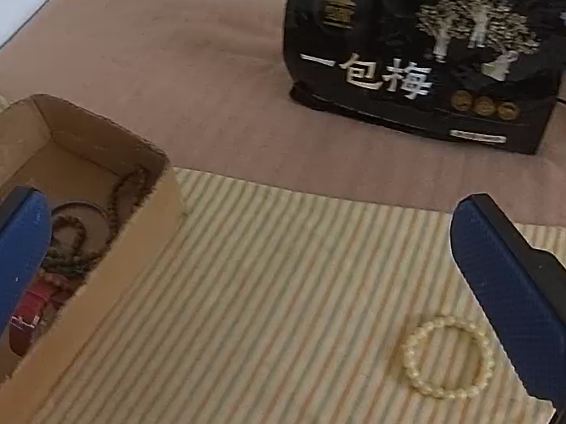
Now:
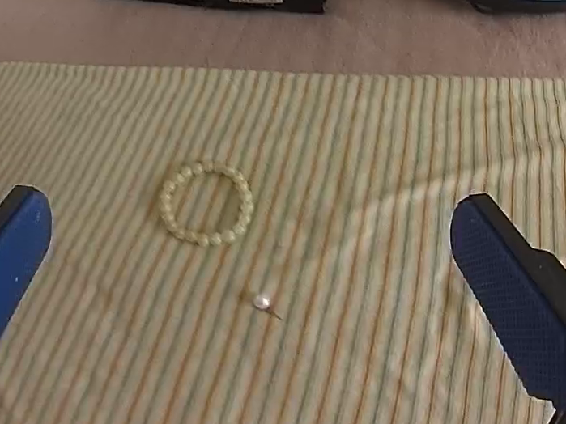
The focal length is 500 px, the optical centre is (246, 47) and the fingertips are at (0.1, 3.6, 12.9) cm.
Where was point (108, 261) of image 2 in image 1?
[350, 416]
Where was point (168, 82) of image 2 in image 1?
[399, 225]
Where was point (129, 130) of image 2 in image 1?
[363, 275]
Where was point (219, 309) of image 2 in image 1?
out of view
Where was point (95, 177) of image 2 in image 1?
[328, 325]
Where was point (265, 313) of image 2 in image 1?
out of view
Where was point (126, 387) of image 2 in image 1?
out of view
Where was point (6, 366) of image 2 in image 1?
out of view
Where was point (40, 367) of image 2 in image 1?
out of view
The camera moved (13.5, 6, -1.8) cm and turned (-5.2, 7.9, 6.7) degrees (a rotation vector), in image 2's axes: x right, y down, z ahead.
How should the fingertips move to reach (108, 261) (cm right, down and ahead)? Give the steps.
In image 1: (350, 416)
Lens distortion: too large to triangulate
Estimated depth ≈ 27.5 cm
Right of the camera ≈ -8.3 cm
Down from the camera ≈ 13.0 cm
Offset = (right, down, depth) - fingertips = (-8.3, 13.0, 27.5) - (0.1, 3.6, 12.9) = (-8.4, 9.4, 14.6) cm
Would the fingertips close on that exact spot? no
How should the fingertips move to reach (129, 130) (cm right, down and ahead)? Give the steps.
In image 1: (363, 275)
Lens distortion: too large to triangulate
Estimated depth ≈ 34.9 cm
Right of the camera ≈ -8.4 cm
Down from the camera ≈ 6.0 cm
Offset = (right, down, depth) - fingertips = (-8.4, 6.0, 34.9) - (0.1, 3.6, 12.9) = (-8.5, 2.4, 22.0) cm
Would the fingertips close on that exact spot? no
